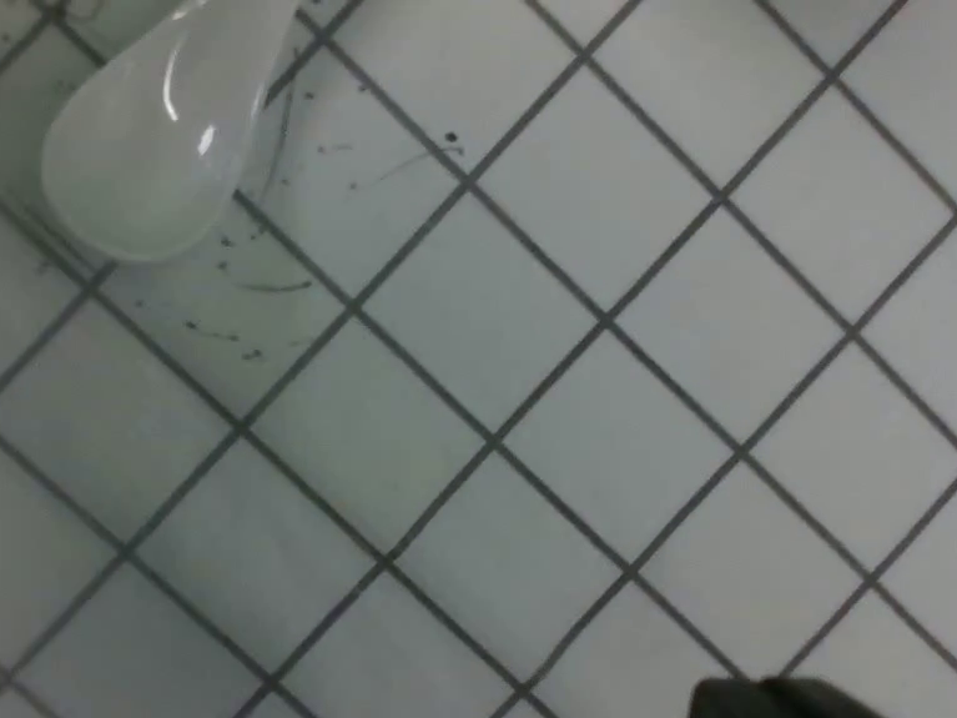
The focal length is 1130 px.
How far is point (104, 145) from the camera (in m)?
0.244
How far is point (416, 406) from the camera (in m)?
0.273
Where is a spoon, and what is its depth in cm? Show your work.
Position in the image: (150, 132)
Endpoints: (81, 88), (250, 144)
Size in pixels = sqrt((250 - 81)^2 + (144 - 88)^2) = 178 px
Real size: about 3.8 cm
Distance = focal length * real size / size in pixels = 1130 * 3.8 / 178 = 24.1 cm
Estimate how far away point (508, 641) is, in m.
0.279
